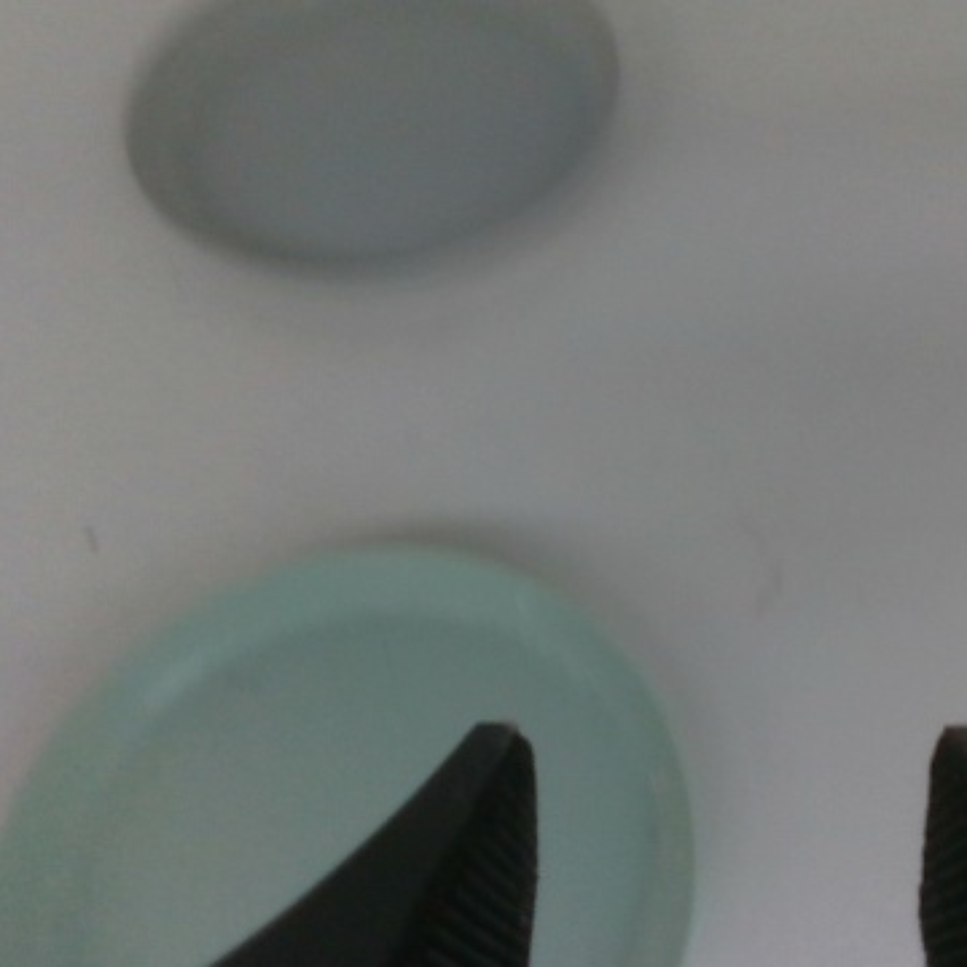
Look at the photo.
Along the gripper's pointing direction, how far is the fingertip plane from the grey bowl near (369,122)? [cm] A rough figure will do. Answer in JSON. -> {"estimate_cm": 37}
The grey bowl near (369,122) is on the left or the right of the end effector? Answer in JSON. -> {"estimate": "left"}
